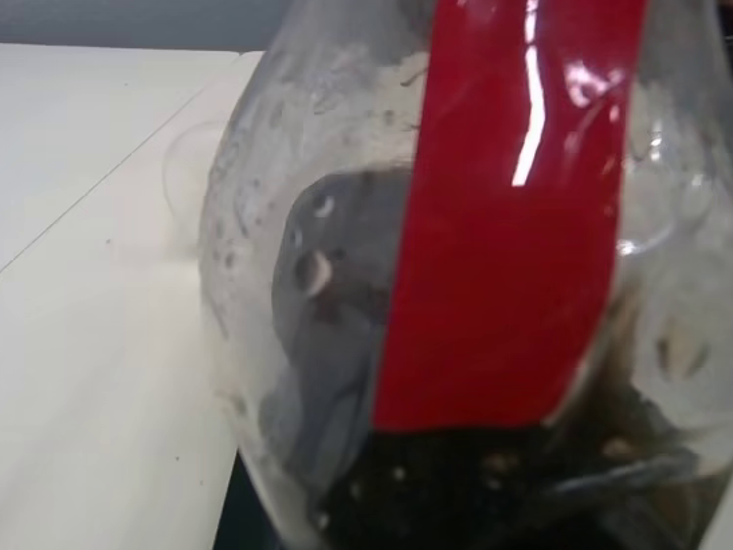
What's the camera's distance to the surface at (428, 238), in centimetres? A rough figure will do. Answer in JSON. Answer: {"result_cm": 9}
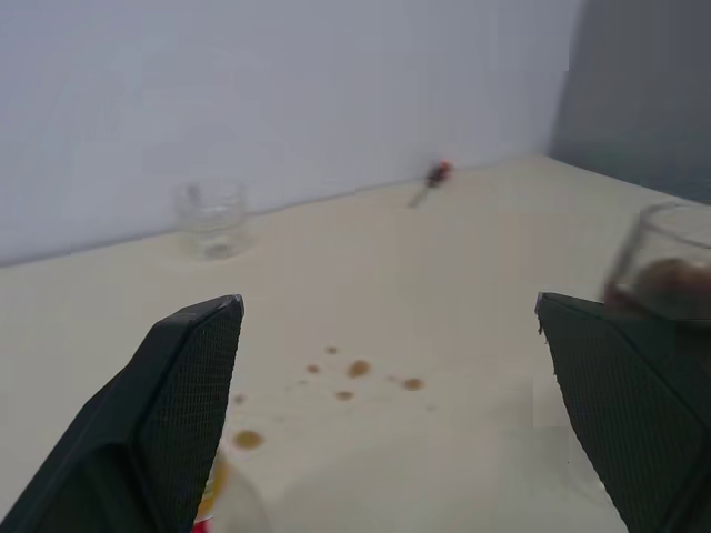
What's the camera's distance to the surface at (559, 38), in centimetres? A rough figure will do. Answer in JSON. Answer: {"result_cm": 85}
